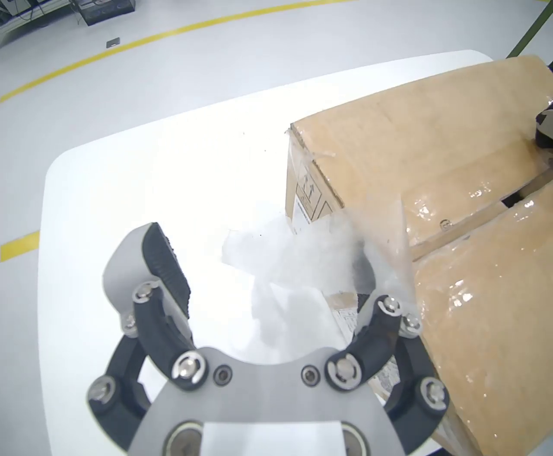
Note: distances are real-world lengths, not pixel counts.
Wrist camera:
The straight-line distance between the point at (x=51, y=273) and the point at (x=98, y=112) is 144.5 centimetres.
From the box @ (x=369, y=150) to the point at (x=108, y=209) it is 37.1 centimetres.
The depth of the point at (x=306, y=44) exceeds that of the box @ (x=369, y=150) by 125.9 centimetres.
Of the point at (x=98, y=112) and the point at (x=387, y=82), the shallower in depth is the point at (x=387, y=82).
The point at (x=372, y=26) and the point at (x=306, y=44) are 61.0 centimetres apart.
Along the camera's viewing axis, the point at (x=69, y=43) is 152.3 centimetres out.
